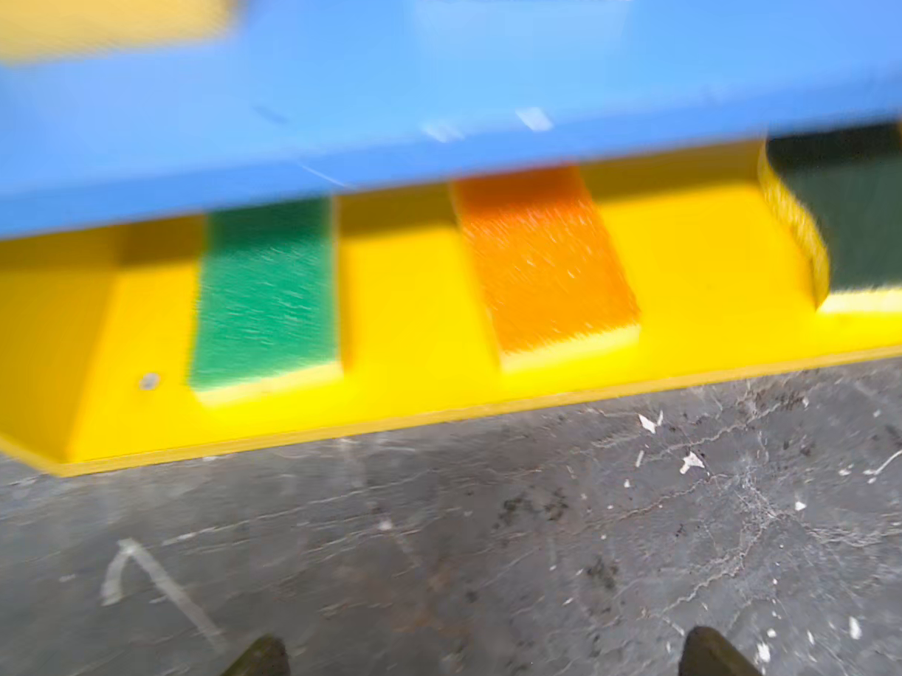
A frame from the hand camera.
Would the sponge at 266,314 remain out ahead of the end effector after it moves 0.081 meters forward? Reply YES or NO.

YES

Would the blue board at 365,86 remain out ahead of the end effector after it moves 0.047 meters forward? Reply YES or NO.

YES

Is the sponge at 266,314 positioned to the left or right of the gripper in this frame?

left

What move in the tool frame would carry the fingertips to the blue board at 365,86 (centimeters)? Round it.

3 centimeters to the left, then 9 centimeters up, then 8 centimeters forward

